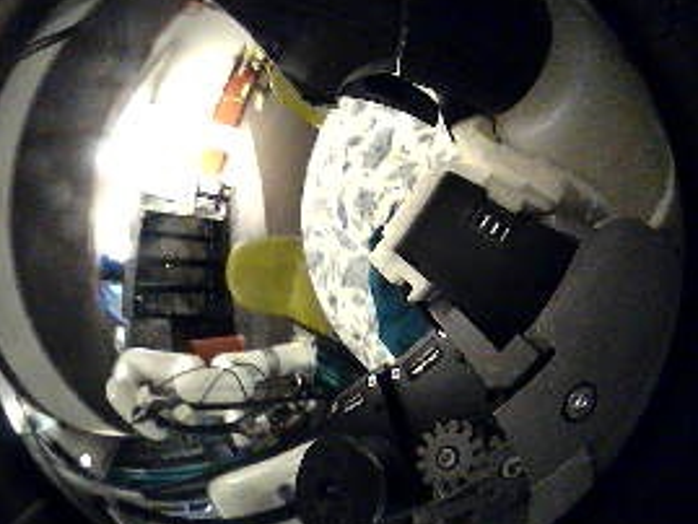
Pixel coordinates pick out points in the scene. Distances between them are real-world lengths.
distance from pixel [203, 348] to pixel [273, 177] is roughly 2.74 m
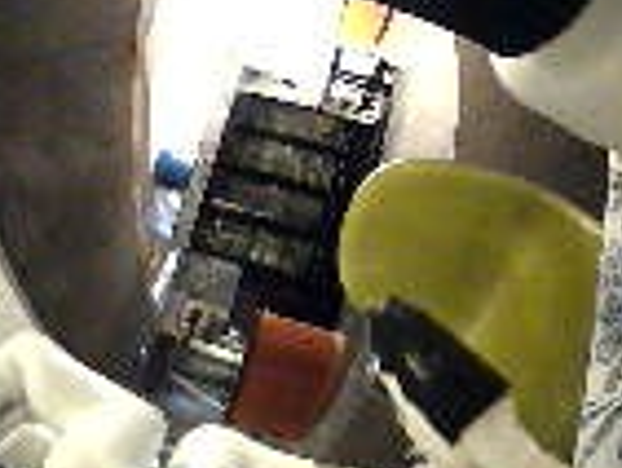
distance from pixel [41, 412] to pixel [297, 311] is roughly 3.85 m
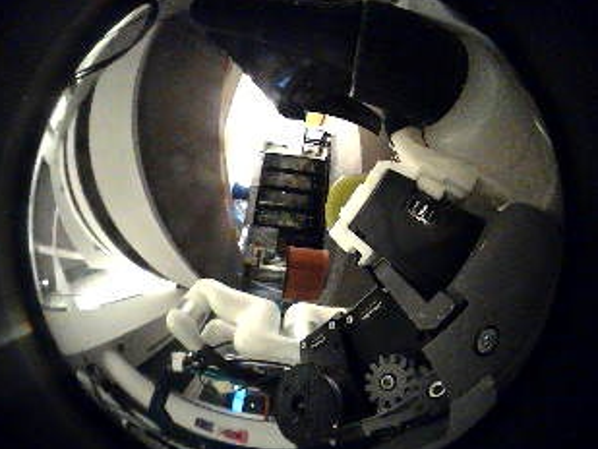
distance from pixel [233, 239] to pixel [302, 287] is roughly 2.26 m
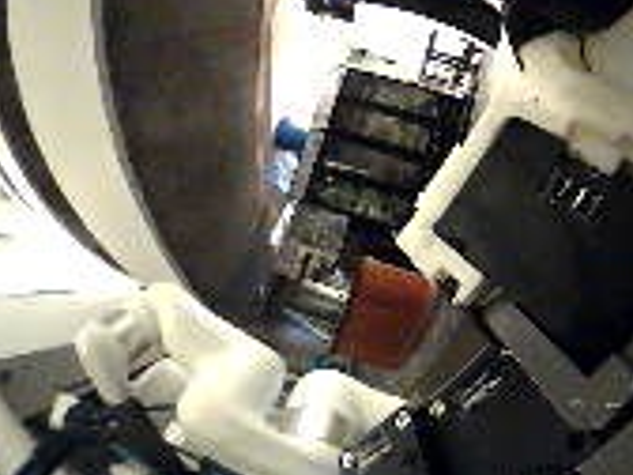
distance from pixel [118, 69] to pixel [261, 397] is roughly 1.71 m
